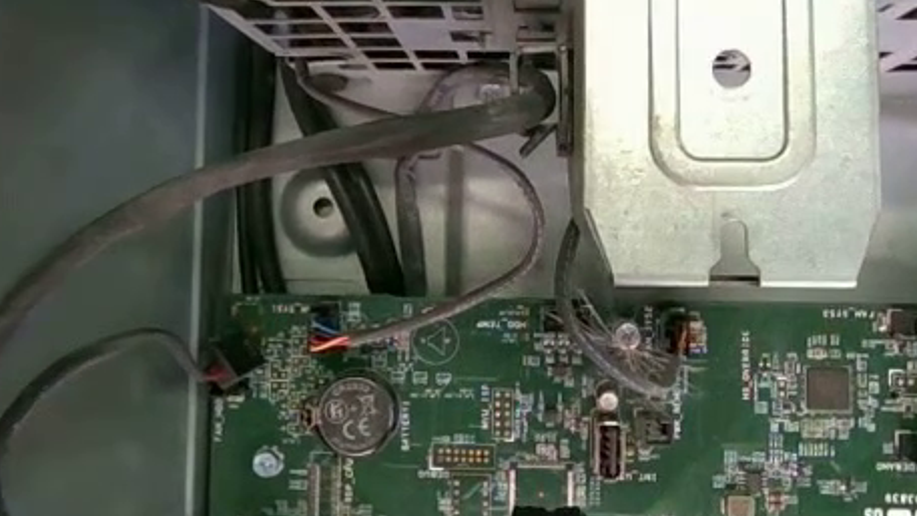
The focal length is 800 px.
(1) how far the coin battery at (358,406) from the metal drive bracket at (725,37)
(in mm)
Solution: Roughly 131 mm in a straight line.
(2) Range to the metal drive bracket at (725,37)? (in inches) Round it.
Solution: I'd estimate 5 in.
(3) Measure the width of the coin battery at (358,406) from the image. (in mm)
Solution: Roughly 22 mm.
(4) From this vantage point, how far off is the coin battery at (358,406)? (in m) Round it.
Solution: Roughly 0.20 m from the viewpoint.
